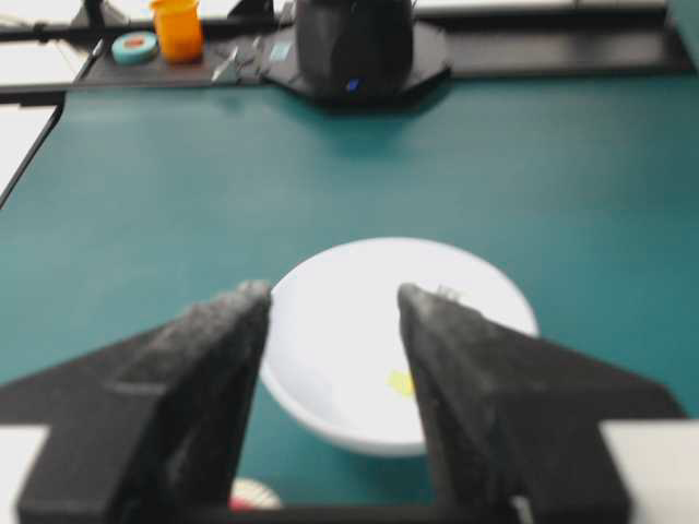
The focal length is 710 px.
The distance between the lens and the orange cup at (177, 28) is 0.79 m.
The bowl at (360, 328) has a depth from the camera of 0.44 m.
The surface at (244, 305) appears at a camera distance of 0.13 m.
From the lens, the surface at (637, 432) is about 0.08 m away.
